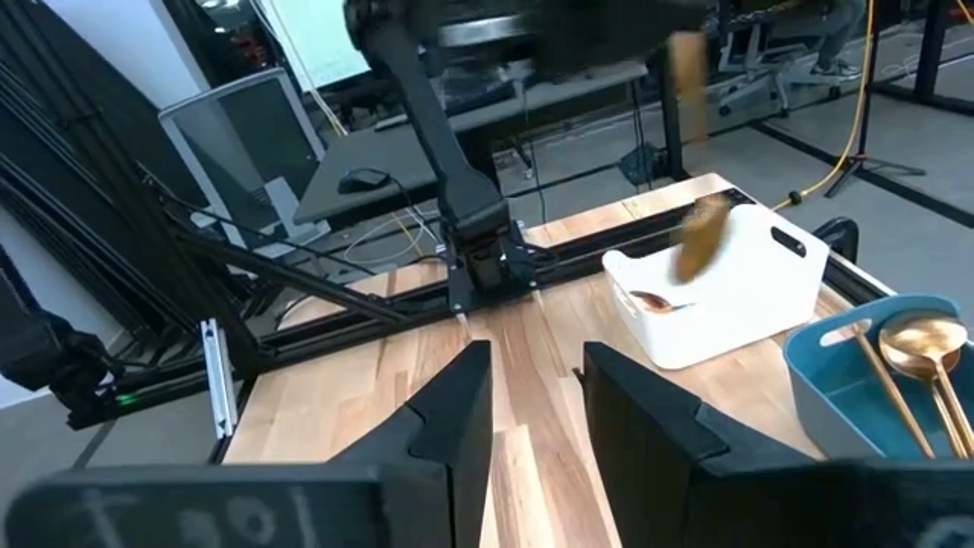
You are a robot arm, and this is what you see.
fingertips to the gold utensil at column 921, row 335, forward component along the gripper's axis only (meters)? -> roughly 0.245 meters
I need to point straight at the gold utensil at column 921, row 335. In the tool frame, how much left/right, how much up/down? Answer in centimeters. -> right 32.0 centimeters, then down 12.4 centimeters
